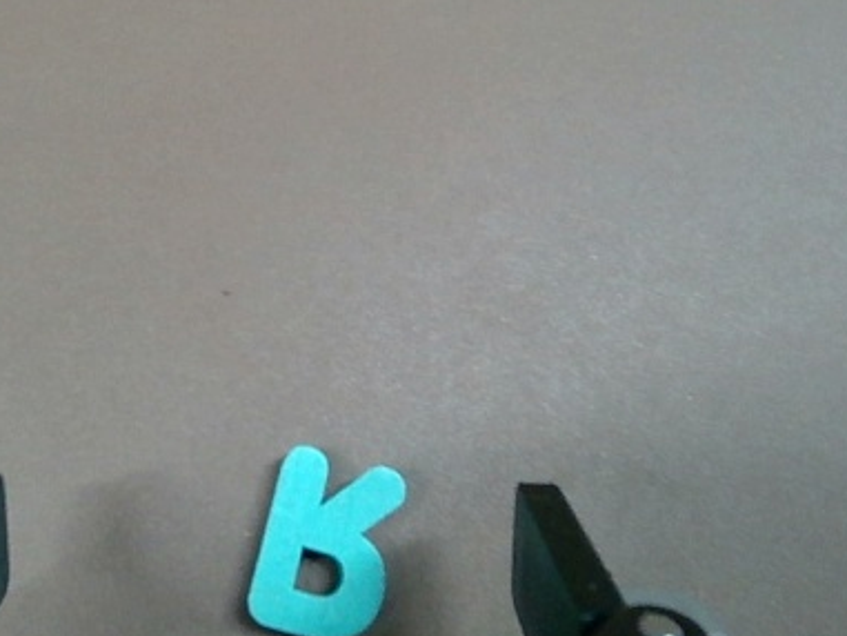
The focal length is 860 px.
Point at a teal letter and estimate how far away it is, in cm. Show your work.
Pixel: (332, 528)
Endpoints: (266, 532), (384, 562)
Apparent size = √((384 - 266)² + (562 - 532)²) = 122 px
True size ≈ 2.4 cm
Distance = focal length × true size / apparent size = 860 × 2.4 / 122 = 16.9 cm
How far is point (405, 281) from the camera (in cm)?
19.9
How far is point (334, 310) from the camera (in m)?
0.194
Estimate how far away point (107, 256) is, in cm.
19.2
